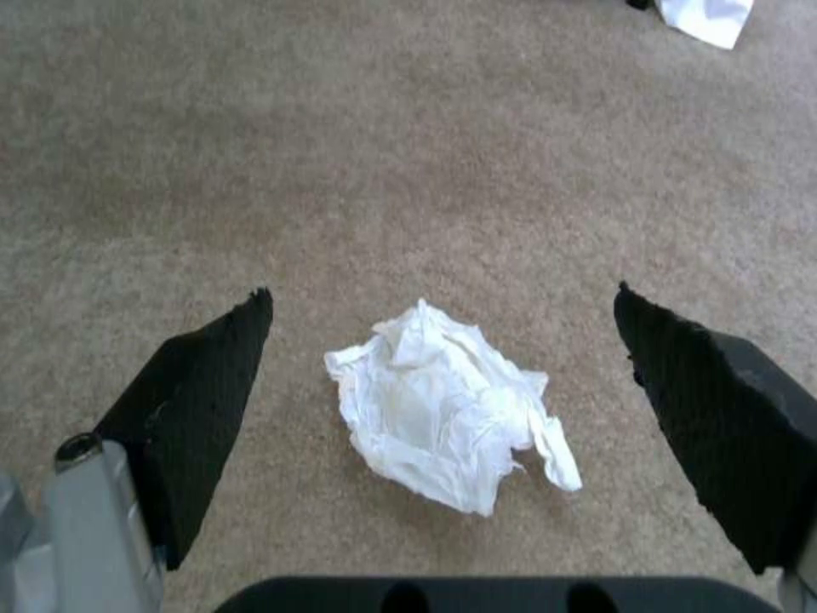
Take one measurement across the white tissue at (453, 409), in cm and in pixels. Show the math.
True size ≈ 10.5 cm
Endpoints: (351, 443), (548, 378)
Size in pixels = sqrt((548 - 351)^2 + (443 - 378)^2) = 207 px
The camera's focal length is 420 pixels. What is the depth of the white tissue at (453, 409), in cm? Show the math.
Depth = focal length * true size / size in pixels = 420 * 10.5 / 207 = 21.3 cm
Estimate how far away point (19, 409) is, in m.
0.200
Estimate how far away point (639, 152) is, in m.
0.363
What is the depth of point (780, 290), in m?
0.286
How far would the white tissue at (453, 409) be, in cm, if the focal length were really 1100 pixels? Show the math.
Depth = focal length * true size / size in pixels = 1100 * 10.5 / 207 = 55.8 cm
